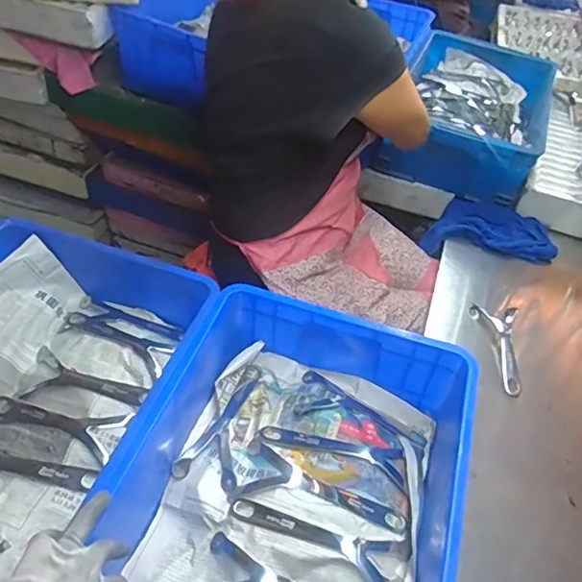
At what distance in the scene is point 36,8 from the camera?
1.247m

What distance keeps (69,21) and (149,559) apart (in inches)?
46.94

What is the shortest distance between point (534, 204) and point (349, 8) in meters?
0.652

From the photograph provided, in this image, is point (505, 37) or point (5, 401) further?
point (505, 37)

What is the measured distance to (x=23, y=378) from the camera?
28.62 inches

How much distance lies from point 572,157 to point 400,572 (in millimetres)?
1085

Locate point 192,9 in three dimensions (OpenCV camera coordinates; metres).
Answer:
(-0.274, -0.785, 1.496)

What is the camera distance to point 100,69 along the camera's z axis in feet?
4.785

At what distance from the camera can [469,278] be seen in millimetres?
1192

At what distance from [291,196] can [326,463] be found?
0.437 meters

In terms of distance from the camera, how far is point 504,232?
1.152 meters

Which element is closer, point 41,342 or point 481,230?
point 41,342

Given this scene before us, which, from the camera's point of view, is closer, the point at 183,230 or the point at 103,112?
the point at 103,112

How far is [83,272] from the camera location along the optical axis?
0.814m

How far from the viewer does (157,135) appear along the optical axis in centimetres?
147.7

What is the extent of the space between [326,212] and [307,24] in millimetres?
307

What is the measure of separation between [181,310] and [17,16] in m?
0.945

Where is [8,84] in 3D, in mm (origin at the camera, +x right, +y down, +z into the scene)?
(-745, -545, 1416)

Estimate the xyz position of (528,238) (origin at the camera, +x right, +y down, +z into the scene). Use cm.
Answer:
(50.6, -11.1, 114.4)

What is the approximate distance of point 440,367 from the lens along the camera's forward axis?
2.321ft

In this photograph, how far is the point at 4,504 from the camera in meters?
0.608

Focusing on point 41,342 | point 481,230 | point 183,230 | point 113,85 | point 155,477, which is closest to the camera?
point 155,477

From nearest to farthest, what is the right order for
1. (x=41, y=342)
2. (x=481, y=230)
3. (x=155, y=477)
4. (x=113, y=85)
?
1. (x=155, y=477)
2. (x=41, y=342)
3. (x=481, y=230)
4. (x=113, y=85)
